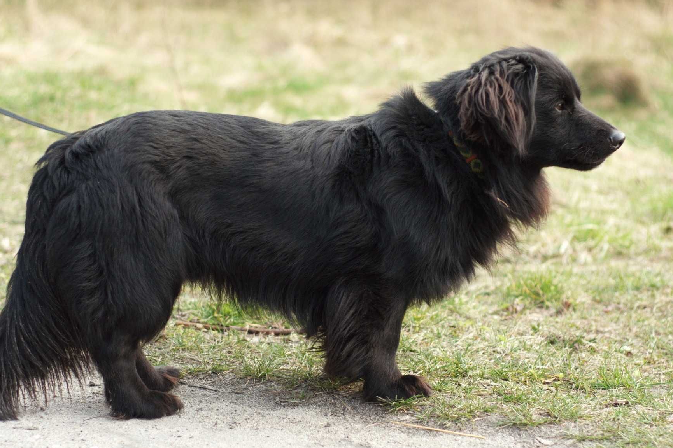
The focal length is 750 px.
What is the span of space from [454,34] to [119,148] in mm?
11205

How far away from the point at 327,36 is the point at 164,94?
4.81 metres

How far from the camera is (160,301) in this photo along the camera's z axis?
120 inches

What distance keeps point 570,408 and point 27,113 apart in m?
6.43

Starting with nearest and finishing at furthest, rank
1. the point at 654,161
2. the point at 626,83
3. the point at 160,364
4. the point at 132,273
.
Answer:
the point at 132,273 → the point at 160,364 → the point at 654,161 → the point at 626,83

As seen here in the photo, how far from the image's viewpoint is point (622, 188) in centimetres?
712

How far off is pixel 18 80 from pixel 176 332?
5451 mm

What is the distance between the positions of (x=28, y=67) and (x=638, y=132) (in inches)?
292

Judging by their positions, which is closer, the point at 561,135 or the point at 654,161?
the point at 561,135

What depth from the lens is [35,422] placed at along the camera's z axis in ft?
10.1

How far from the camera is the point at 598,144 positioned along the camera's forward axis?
11.0ft

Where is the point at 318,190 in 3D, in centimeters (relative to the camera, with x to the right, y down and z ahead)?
(-8, -14, 322)

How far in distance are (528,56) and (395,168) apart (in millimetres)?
758

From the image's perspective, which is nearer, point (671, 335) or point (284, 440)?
point (284, 440)

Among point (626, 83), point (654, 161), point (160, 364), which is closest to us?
point (160, 364)

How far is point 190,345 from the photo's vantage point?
13.2 ft

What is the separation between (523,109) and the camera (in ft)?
10.5

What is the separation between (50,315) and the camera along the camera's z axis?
3055 mm

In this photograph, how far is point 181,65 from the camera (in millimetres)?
10927

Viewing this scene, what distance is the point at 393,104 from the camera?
3.47 meters

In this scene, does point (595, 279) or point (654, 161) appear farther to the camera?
point (654, 161)

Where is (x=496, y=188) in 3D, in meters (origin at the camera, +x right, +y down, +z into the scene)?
(0.71, -0.16, 3.29)

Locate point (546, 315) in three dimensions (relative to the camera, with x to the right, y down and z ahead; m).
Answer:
(1.26, 0.55, 4.48)
